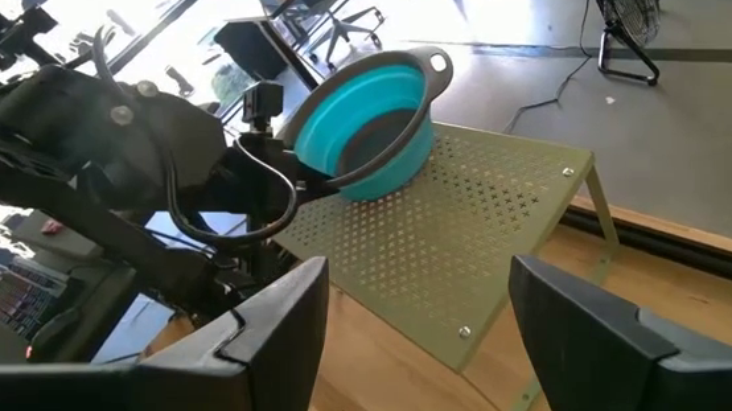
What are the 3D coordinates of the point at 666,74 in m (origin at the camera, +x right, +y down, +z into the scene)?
(1.227, -0.534, 1.655)

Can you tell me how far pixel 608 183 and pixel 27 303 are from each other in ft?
5.792

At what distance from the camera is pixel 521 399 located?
0.427 meters

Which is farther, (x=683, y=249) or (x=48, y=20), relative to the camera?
(x=48, y=20)

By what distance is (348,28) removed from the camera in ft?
10.979

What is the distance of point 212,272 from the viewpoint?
0.701 meters

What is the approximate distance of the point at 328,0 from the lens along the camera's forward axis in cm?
304.8

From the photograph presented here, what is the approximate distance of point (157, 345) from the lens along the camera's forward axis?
32.01 inches

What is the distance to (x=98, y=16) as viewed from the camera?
3.092 meters

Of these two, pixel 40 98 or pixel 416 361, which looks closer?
pixel 40 98

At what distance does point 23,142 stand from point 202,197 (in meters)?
0.121

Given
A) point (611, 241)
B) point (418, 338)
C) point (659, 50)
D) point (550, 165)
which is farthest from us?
point (659, 50)

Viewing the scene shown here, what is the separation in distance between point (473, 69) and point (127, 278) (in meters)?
2.040

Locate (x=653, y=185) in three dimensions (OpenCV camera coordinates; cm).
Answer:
(98.8, -6.8, 140.8)

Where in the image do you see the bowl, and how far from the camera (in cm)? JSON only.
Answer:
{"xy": [371, 116], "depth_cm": 57.1}

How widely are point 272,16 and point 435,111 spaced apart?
0.991m

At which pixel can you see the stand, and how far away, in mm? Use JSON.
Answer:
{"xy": [485, 235], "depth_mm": 386}

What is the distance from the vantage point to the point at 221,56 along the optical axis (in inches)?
138.86

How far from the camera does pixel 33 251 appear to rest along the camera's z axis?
121.4 cm
